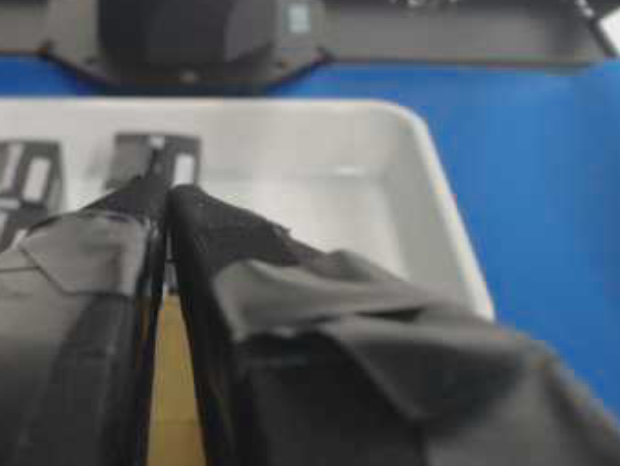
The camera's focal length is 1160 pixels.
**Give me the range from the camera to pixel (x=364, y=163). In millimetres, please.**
690 mm

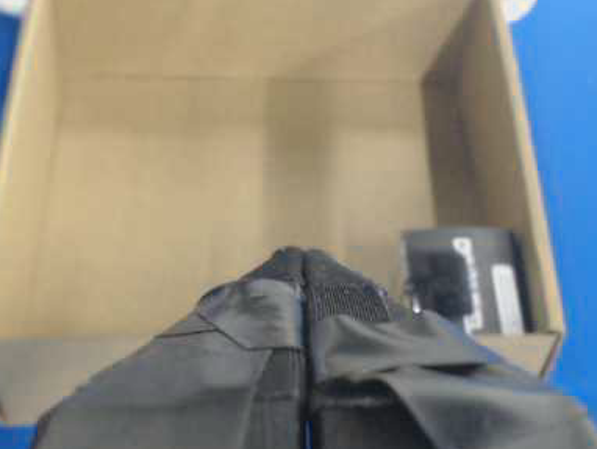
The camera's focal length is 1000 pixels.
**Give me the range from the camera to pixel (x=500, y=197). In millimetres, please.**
448 mm

